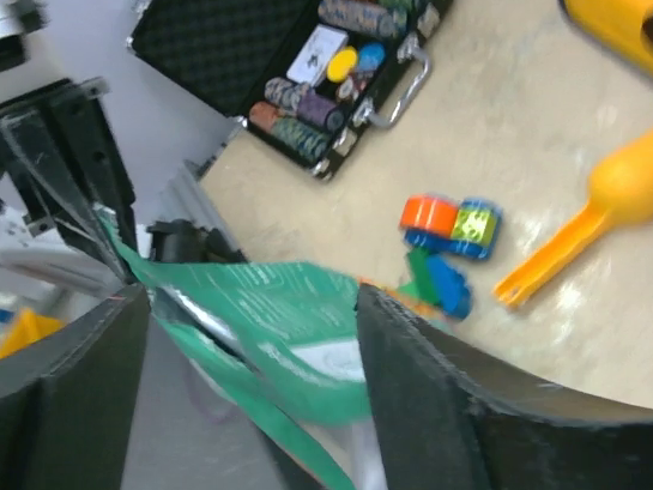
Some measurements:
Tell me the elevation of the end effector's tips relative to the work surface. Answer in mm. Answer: 397
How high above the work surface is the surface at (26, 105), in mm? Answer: 419
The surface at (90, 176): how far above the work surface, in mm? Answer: 374
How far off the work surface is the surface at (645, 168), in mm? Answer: 36
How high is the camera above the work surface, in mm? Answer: 502
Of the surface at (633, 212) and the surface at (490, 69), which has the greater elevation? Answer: surface at (633, 212)
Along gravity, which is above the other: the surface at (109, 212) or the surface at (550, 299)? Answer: surface at (109, 212)
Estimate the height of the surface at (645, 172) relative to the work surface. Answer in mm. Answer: 36
